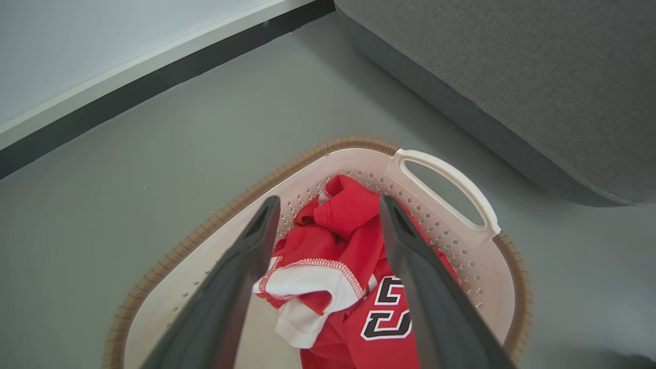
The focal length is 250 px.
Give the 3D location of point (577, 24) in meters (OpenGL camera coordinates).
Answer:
(0.225, 0.155, -0.207)

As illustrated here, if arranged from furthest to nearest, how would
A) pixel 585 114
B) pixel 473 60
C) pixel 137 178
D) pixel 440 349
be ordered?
pixel 137 178, pixel 473 60, pixel 585 114, pixel 440 349

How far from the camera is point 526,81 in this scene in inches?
10.35

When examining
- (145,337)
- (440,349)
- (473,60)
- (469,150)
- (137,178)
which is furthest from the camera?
(469,150)

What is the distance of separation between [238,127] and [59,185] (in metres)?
0.275

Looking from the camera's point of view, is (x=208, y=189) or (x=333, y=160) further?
(x=208, y=189)

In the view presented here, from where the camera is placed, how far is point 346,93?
458 mm

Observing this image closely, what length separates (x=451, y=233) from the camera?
24.4cm

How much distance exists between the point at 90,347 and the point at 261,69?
0.483 meters

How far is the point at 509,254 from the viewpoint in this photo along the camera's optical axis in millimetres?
204

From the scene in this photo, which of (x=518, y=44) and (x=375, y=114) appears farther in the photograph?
(x=375, y=114)

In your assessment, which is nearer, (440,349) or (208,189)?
(440,349)

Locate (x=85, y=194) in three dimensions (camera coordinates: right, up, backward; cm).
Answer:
(-35.1, 0.2, -34.3)

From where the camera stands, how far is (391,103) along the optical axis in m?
0.454

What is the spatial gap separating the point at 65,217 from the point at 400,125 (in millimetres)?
526

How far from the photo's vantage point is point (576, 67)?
0.735ft

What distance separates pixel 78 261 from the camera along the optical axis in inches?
12.05

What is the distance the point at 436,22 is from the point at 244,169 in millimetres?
323

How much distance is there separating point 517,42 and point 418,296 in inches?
12.18

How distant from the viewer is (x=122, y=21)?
0.330 meters

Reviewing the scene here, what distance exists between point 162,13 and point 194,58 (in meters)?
0.079

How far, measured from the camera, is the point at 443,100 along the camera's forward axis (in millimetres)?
371

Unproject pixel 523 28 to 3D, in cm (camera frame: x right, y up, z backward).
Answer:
(19.6, 16.9, -23.8)
